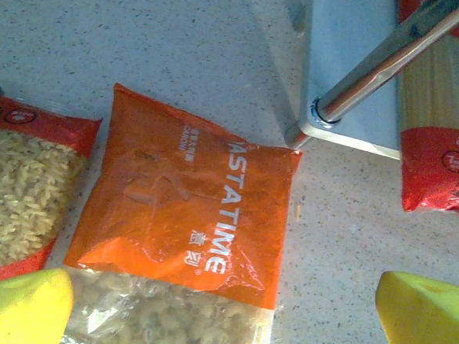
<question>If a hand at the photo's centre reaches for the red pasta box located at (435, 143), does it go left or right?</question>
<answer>right</answer>
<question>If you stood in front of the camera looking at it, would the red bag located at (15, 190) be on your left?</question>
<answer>no</answer>
